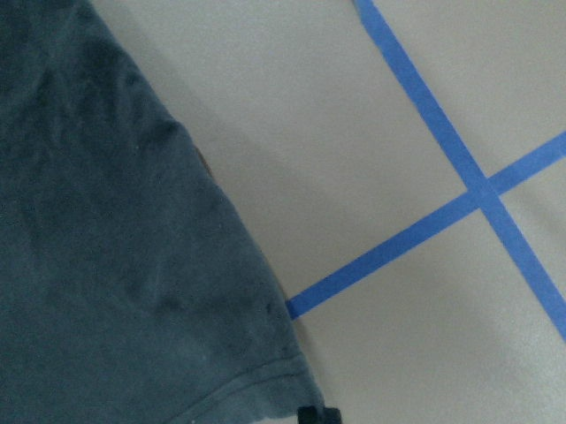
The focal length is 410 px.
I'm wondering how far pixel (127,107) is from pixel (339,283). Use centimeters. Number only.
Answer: 13.7
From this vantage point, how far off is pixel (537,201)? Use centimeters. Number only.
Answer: 19.2
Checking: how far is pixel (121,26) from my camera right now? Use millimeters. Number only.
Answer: 210
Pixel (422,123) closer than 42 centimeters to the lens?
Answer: yes
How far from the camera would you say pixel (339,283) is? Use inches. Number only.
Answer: 7.9
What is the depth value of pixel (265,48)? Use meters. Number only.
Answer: 0.203
